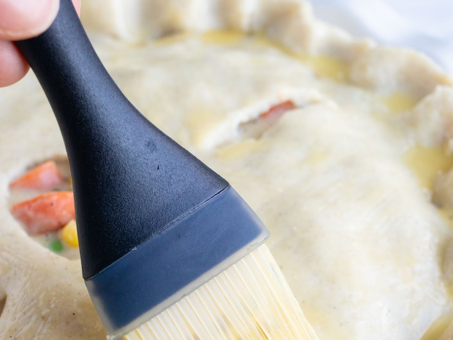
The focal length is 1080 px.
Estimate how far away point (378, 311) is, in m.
0.268
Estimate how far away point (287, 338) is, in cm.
24.2
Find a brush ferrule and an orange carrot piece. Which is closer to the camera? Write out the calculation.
Brush ferrule: pixel (175, 261), depth ~ 22.9 cm
Orange carrot piece: pixel (45, 212), depth ~ 28.5 cm
Depths: 22.9 < 28.5
Closer to the camera: brush ferrule
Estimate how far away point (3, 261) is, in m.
0.270
